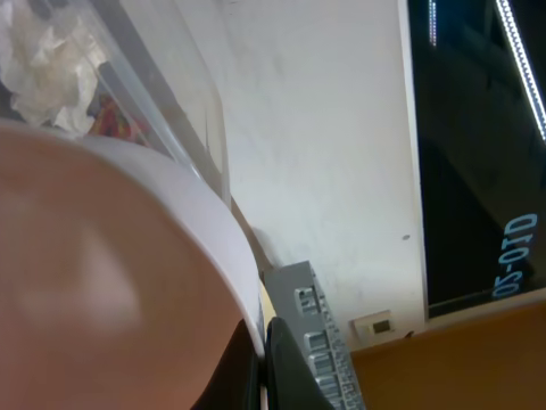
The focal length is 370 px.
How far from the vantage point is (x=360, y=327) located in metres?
1.20

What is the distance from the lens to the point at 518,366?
119.5cm

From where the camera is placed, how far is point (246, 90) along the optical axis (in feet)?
1.92

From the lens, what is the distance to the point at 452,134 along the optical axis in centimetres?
72.9

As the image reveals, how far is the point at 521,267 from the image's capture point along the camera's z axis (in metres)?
1.14

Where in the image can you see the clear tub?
(174, 103)

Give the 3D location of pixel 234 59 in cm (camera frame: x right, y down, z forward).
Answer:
(-5.7, -21.6, 54.8)

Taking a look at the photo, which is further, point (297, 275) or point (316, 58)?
point (297, 275)

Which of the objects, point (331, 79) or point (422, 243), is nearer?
point (331, 79)

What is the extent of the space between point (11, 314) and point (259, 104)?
1.704ft

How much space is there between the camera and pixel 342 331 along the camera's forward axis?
1207 millimetres

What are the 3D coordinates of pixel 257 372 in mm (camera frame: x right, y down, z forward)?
(-3, 34, 73)

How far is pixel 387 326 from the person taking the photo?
1.23 m

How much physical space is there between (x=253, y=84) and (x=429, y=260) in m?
0.72

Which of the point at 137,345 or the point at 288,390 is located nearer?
the point at 288,390

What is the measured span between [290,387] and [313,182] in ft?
2.26

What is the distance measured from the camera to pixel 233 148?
0.66 metres

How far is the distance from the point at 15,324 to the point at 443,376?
136.8cm
